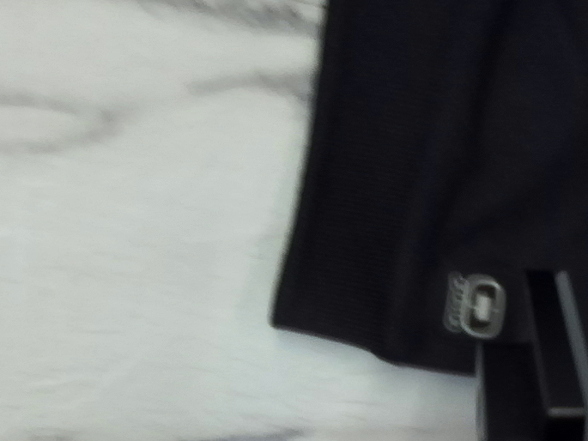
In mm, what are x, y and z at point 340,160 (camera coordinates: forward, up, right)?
(234, 15, 12)

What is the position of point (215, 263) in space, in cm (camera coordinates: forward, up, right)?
(24.5, -1.2, -2.0)

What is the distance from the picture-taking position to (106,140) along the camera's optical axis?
0.228 metres

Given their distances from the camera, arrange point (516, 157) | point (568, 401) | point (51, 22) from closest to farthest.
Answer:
point (568, 401)
point (51, 22)
point (516, 157)

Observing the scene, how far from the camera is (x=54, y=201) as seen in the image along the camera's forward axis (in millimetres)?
234

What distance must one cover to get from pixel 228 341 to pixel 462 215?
0.073 meters

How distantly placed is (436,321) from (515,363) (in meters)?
0.125

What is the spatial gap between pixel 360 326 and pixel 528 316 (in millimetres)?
132

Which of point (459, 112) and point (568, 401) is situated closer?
point (568, 401)

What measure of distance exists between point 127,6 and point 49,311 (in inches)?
3.25

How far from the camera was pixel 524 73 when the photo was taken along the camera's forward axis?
230 millimetres

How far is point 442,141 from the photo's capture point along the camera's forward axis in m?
0.236

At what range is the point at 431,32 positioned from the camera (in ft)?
0.729

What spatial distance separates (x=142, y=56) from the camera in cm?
22.0

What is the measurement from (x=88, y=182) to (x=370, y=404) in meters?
0.102

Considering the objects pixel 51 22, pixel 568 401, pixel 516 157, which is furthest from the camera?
pixel 516 157

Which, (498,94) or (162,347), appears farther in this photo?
(162,347)

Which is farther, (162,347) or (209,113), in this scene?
(162,347)

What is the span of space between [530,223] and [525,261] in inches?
0.43

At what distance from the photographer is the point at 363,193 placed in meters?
0.240

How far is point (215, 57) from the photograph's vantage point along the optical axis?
0.726 ft

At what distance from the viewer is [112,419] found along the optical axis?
0.264 meters

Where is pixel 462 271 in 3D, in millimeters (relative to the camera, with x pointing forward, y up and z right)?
(244, -14, 46)
